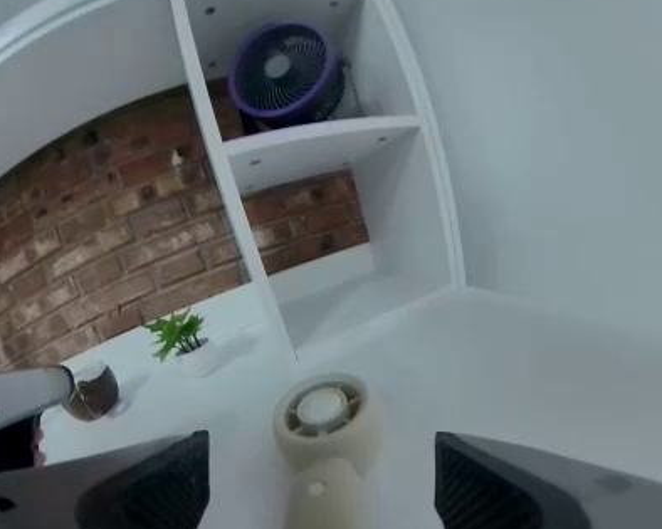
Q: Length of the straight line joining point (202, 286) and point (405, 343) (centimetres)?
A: around 46.2 cm
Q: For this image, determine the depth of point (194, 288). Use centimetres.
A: around 53.0 cm
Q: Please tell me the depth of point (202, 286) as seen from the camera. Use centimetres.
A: around 53.7 cm
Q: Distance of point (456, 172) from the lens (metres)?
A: around 0.361 m
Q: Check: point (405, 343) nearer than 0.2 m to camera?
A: nope
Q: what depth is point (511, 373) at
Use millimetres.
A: around 191 mm
